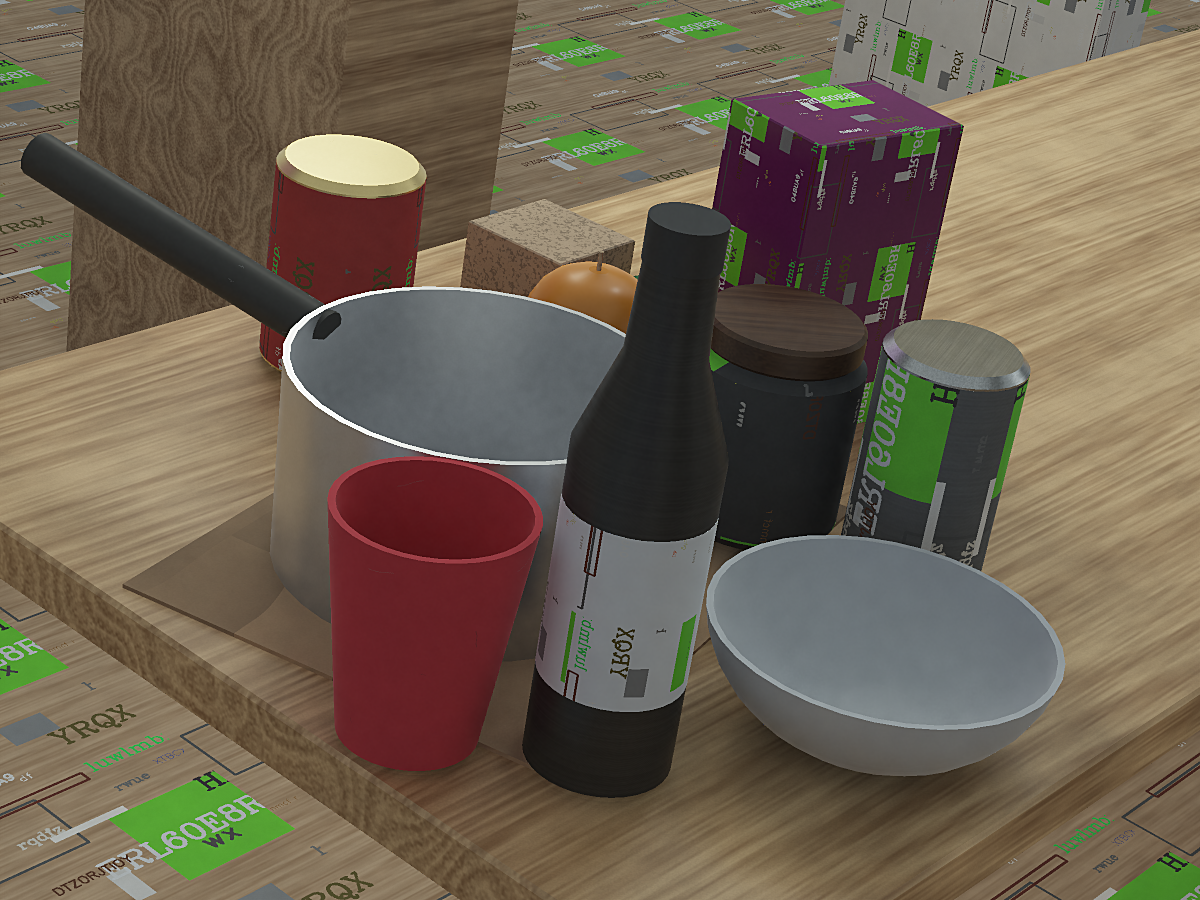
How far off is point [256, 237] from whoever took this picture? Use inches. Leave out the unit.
96.7
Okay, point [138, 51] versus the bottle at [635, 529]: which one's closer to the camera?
bottle at [635, 529]
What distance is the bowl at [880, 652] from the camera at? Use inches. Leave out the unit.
42.8
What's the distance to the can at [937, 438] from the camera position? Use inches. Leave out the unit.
43.0
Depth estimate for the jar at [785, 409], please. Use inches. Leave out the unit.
44.3
